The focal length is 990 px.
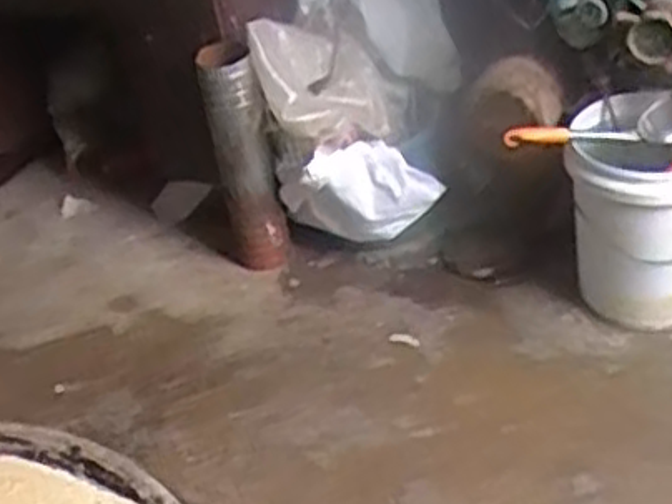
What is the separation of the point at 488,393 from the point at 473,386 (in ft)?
0.14

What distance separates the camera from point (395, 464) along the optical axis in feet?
5.80

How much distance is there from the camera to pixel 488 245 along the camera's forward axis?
7.135 feet

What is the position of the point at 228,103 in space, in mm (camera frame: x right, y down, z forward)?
(-213, -295, 1998)

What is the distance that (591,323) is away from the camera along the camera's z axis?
196.3 cm

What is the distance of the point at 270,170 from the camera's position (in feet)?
6.88

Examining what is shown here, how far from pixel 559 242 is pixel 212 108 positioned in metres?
0.80

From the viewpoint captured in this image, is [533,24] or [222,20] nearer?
[533,24]

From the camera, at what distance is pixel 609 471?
1.63 meters

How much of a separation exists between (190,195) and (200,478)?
2.650 feet

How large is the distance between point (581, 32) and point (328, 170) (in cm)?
56.0

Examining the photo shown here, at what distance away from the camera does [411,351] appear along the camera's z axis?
1.98 m

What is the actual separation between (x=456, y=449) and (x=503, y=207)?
0.59m

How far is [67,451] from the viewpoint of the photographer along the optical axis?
844 mm

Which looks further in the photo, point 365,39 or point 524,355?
point 365,39

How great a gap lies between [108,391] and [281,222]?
529 mm

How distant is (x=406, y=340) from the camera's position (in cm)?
200.2

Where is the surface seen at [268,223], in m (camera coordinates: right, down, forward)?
(-0.149, -0.063, 2.212)

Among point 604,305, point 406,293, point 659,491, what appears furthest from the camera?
point 406,293

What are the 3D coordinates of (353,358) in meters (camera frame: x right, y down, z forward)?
(0.035, 0.211, 1.970)

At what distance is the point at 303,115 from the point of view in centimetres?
198.2

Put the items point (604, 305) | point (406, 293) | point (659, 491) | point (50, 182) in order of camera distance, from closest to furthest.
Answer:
point (659, 491) → point (604, 305) → point (406, 293) → point (50, 182)
